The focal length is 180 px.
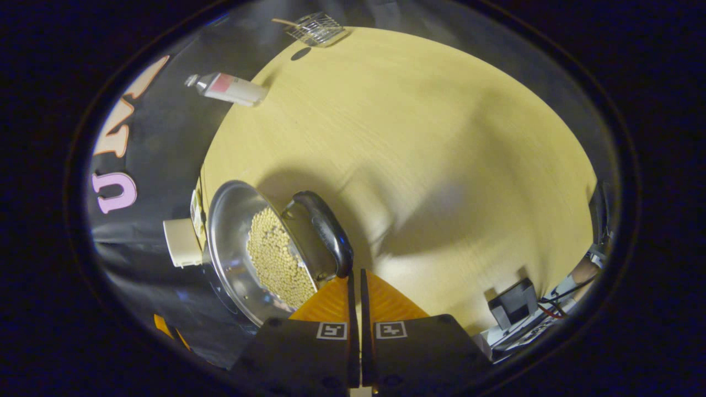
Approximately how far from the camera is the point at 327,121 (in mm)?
206

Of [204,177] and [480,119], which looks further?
[204,177]

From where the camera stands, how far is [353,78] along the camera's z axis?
0.187 metres

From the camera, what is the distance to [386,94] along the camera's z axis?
0.555ft

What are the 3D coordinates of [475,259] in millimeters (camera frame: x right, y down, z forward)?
(120, 63, 136)

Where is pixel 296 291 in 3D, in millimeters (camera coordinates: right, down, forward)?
(-86, 151, 226)

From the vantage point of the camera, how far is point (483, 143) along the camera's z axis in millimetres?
128

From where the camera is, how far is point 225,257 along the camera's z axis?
247 mm

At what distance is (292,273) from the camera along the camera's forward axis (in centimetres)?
22.8

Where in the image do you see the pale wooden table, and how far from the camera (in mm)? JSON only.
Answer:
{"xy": [442, 165], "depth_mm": 150}

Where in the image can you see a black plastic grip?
(325, 231)

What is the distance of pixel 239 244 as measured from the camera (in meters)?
0.264

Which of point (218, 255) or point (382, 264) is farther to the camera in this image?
point (218, 255)

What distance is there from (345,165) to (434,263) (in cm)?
15.4

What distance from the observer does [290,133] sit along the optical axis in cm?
23.5

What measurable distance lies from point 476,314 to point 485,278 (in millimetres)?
61

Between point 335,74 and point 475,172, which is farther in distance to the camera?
point 335,74

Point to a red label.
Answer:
(223,85)

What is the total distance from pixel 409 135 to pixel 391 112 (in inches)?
1.57

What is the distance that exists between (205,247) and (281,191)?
34.1 cm
